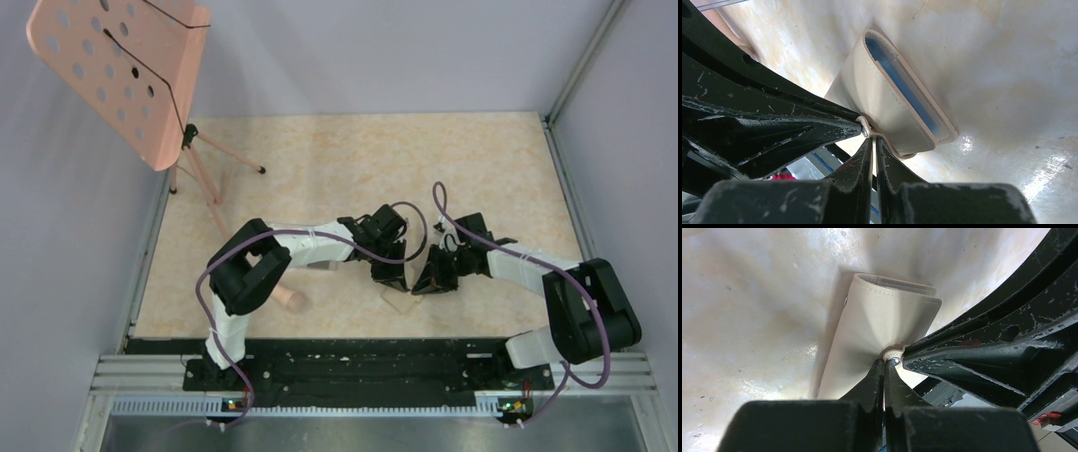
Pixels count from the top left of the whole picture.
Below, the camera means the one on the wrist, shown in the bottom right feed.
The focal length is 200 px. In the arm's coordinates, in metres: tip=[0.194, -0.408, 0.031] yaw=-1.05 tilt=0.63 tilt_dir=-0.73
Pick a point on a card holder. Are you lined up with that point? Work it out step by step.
Card holder: pixel (878, 325)
Spot straight below the gripper: (870, 352)
Offset right in the image ≈ -0.001 m
Offset up in the image ≈ 0.034 m
Image right, in the arm's axes = (cos(yaw), sin(yaw)) = (cos(-1.05), sin(-1.05)) = (0.498, -0.867)
Image up, in the arm's axes = (-sin(yaw), cos(yaw)) = (0.867, 0.498)
Move = offset right × image right + offset up × image up = -0.001 × (0.498, -0.867) + 0.034 × (0.867, 0.498) = (0.029, 0.018) m
Goal = tip + move = (0.194, -0.408) + (0.029, 0.018) = (0.223, -0.390) m
Length of the move = √(0.029² + 0.018²) = 0.034 m
Lined up (within 0.02 m)? 0.034 ≥ 0.02, so no
